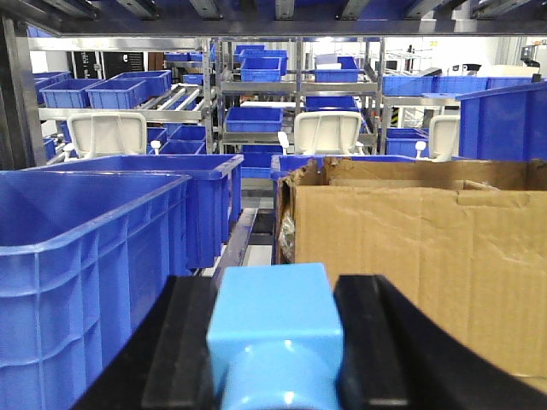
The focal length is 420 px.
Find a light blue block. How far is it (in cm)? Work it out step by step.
Position in the image: (276, 335)
Edge pixels: (207, 336), (343, 336)
Apparent size = 343 - 207 = 136 px
True size ≈ 2.8 cm
Distance from the camera = focal length × true size / apparent size = 420 × 2.8 / 136 = 8.6 cm
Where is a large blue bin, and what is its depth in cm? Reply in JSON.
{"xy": [504, 120], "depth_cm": 86.6}
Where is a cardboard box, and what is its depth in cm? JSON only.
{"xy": [462, 249], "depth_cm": 34.4}
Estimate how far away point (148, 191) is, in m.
0.625
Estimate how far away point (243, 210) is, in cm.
107.0
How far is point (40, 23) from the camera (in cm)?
84.0
